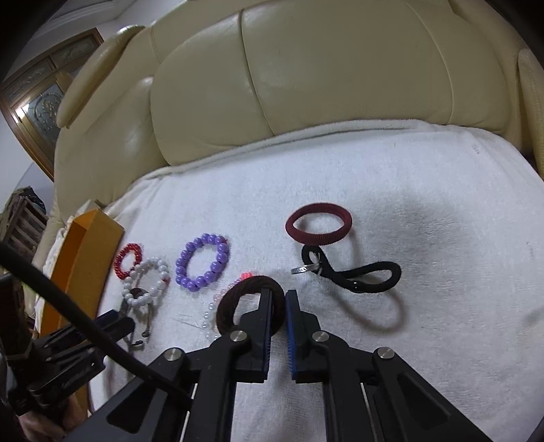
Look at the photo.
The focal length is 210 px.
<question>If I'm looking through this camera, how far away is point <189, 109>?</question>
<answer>28.9 cm</answer>
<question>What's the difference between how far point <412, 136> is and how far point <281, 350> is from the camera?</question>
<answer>8.3 cm</answer>
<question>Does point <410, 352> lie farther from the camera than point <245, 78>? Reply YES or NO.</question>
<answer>NO</answer>
